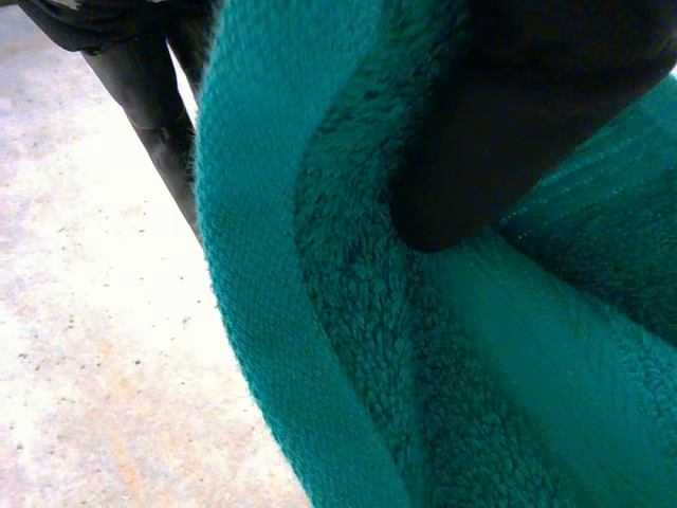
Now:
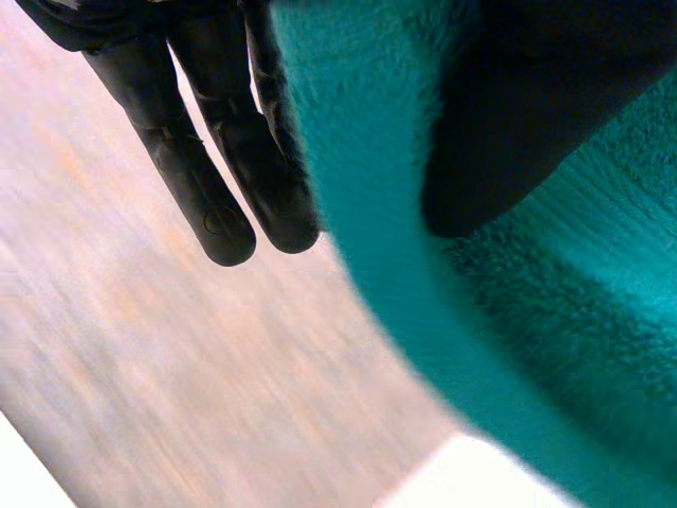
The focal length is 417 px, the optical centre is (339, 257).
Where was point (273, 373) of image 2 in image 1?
out of view
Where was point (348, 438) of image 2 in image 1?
out of view
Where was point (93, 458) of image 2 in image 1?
out of view
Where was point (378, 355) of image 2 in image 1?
out of view
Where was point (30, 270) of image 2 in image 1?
out of view
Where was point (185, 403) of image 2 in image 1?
out of view
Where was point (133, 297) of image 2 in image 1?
out of view
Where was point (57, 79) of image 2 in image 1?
[137, 403]
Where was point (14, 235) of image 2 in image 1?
out of view
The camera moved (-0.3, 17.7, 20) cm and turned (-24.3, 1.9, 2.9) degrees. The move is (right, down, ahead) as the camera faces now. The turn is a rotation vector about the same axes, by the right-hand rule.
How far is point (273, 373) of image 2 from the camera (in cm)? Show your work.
Match in image 1: out of view, so can't triangulate
Estimated depth ≈ 52.3 cm
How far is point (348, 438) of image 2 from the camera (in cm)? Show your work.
Match in image 1: out of view, so can't triangulate
Estimated depth ≈ 53.4 cm
